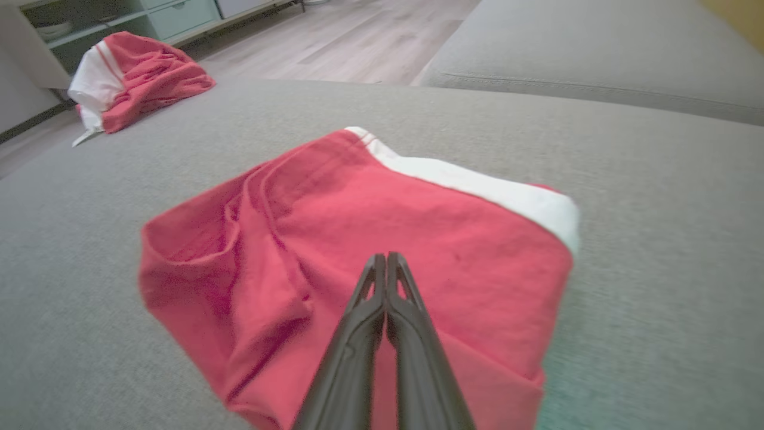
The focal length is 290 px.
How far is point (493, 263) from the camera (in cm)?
12.8
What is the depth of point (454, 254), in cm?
13.2
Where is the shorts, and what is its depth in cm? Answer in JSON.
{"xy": [310, 233], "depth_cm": 14.1}
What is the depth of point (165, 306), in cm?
12.0
